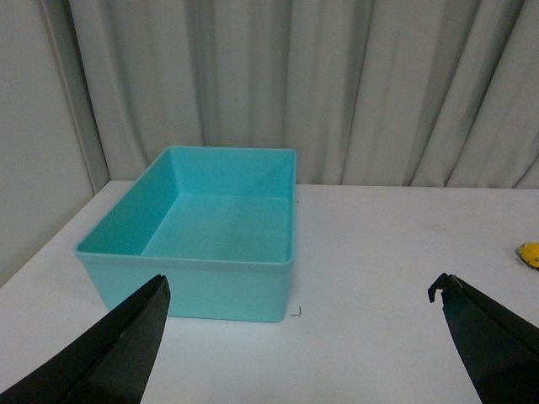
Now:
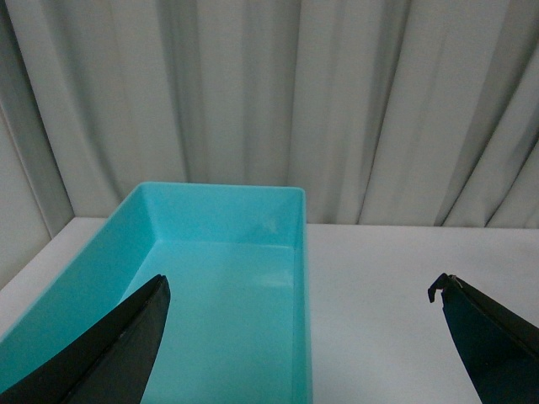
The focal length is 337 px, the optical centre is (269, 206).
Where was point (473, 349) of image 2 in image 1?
on the gripper
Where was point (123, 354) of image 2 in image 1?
on the gripper
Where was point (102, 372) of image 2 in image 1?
on the gripper
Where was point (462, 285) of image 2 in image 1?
on the gripper
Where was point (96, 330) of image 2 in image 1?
on the gripper
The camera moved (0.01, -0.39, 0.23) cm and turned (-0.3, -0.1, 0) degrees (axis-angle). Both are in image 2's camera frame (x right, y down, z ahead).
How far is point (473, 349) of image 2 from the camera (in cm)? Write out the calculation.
In image 1: it moves with the camera, so can't triangulate
Depth by eye ≈ 8.6 cm
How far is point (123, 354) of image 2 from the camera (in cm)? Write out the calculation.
In image 1: it moves with the camera, so can't triangulate
Depth by eye ≈ 7.4 cm
